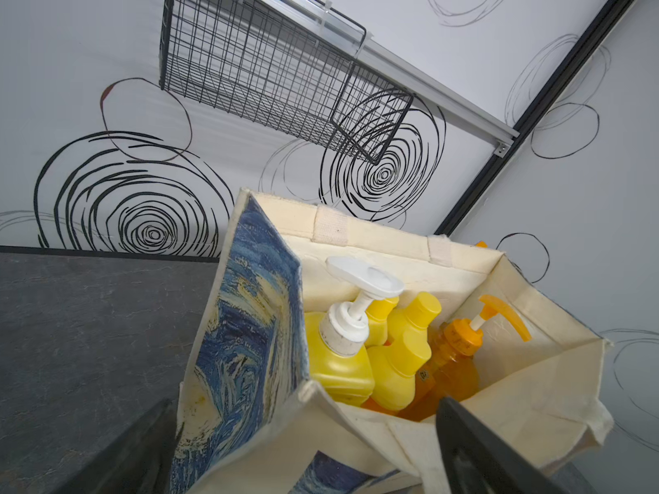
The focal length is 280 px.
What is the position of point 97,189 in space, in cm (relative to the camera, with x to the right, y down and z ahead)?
(-37.6, -8.7, 41.5)

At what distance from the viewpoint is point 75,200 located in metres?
0.41

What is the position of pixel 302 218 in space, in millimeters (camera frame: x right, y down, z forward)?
(-25, -23, 242)

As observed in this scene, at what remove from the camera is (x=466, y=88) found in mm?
599

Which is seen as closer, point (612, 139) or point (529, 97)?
point (612, 139)

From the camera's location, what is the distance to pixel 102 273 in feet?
1.33

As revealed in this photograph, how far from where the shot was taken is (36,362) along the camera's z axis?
0.29 meters

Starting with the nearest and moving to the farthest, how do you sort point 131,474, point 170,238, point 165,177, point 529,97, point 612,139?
point 131,474 < point 165,177 < point 170,238 < point 612,139 < point 529,97

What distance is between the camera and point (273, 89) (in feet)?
1.41

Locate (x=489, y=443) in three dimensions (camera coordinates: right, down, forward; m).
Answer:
(0.040, 0.047, 0.074)

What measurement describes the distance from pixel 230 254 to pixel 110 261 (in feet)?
1.17

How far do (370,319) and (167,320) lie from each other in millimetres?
315

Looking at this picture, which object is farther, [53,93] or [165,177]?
[165,177]

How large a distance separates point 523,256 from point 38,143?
96.6 cm

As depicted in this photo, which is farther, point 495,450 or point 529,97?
point 529,97

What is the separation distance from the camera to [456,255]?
364 mm

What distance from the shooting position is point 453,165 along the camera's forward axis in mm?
737

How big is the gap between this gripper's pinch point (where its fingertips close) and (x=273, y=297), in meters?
0.09

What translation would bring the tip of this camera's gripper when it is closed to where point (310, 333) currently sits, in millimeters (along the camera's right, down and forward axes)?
(-8, 13, 126)

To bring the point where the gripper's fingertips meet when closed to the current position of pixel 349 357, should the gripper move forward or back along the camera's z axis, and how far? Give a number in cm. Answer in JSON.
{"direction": "forward", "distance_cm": 11.8}

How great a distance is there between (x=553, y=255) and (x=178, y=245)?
0.82m

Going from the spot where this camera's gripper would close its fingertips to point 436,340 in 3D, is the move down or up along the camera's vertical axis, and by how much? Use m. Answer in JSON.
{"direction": "down", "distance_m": 0.052}

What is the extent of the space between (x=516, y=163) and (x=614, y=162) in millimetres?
176

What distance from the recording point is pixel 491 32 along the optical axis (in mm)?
547

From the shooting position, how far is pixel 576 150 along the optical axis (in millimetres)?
663

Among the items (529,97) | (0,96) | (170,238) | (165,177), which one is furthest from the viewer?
(529,97)

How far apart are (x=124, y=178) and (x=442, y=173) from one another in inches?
27.50
